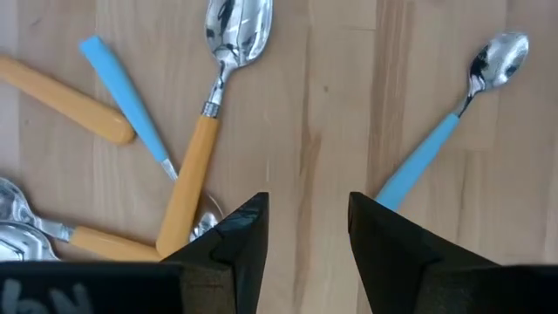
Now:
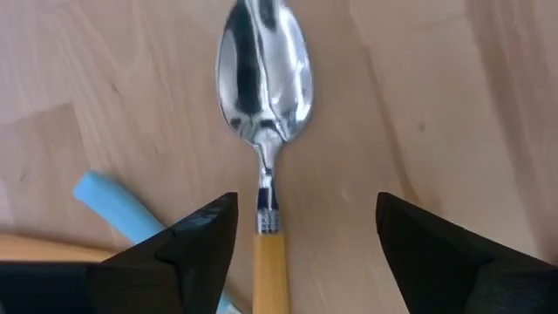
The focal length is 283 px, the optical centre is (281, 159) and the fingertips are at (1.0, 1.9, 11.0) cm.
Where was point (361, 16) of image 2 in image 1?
[314, 7]
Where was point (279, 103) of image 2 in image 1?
[243, 32]
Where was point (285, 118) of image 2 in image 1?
[244, 47]
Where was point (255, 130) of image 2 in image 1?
[221, 45]
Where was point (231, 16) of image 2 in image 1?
out of view
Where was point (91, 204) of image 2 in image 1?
[91, 60]
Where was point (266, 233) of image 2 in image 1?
[207, 115]
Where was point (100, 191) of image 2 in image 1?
[100, 52]
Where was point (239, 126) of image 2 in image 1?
[212, 37]
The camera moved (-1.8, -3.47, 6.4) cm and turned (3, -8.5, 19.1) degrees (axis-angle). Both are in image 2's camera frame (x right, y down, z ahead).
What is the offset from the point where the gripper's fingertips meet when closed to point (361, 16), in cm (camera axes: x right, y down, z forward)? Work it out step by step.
Match in image 1: (314, 7)
Lens distortion: small
Corrected for the turn = (314, 7) rotated by (-3, 8.5, -19.1) degrees = (306, 14)
Disparity in x = 306 − 361 = -55 px
Pixels from centre = 306 − 281 = 25 px
Depth = (focal length × move right − pixels from centre × move ahead) ÷ disparity = (283 × (-1.8) − 25 × 6.4) ÷ (-55) = (-509.4 − 160) ÷ (-55) = -669.4 ÷ (-55) = 12.2 cm
Right of the camera = (x − centre x) × depth ÷ focal length = (361 − 281) × 12.2 ÷ 283 = 3.4 cm
Down from the camera = (y − centre y) × depth ÷ focal length = (16 − 159) × 12.2 ÷ 283 = -6.2 cm
Offset = (right, down, depth) − fingertips = (3.4, -6.2, 12.2) − (1.0, 1.9, 11.0) = (2.4, -8.1, 1.2) cm
Between the fingers? no
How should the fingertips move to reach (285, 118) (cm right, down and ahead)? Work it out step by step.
Match in image 1: (244, 47)
Lens distortion: small
Corrected for the turn = (244, 47) rotated by (-3, 8.5, -19.1) degrees = (255, 76)
Disparity in y = 76 − 118 = -42 px
Pixels from centre = 76 − 159 = -83 px
Depth = (focal length × move down − pixels from centre × move ahead) ÷ disparity = (283 × (-3.47) − (-83) × 6.4) ÷ (-42) = (-982.01 − (-531.2)) ÷ (-42) = -450.81 ÷ (-42) = 10.7 cm
Right of the camera = (x − centre x) × depth ÷ focal length = (285 − 281) × 10.7 ÷ 283 = 0.2 cm
Down from the camera = (y − centre y) × depth ÷ focal length = (118 − 159) × 10.7 ÷ 283 = -1.6 cm
Offset = (right, down, depth) − fingertips = (0.2, -1.6, 10.7) − (1.0, 1.9, 11.0) = (-0.8, -3.5, -0.3) cm
Between the fingers? no
